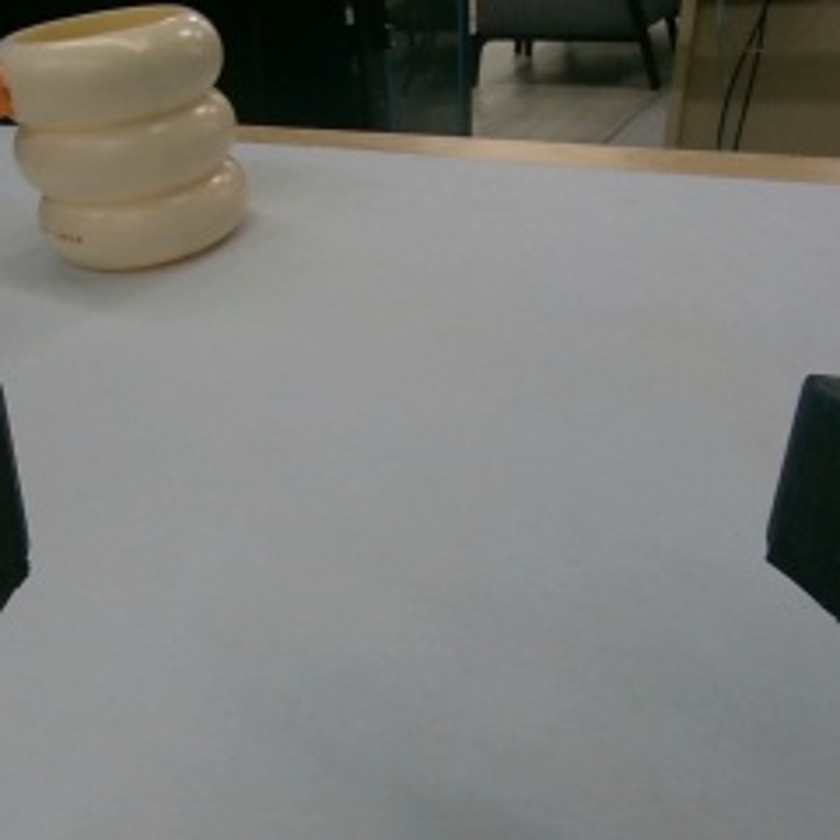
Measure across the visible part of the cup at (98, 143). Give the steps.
Real size ≈ 9.8 cm
Edge pixels: (15, 159), (232, 119)
Apparent size = √((232 − 15)² + (159 − 119)²) = 221 px
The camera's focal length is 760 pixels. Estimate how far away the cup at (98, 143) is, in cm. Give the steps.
Depth = focal length × real size ÷ apparent size = 760 × 9.8 ÷ 221 = 33.7 cm
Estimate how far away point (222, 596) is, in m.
0.19
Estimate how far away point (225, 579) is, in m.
0.19
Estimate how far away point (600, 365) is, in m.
0.25
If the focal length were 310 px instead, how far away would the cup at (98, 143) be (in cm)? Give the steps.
Depth = focal length × real size ÷ apparent size = 310 × 9.8 ÷ 221 = 13.7 cm
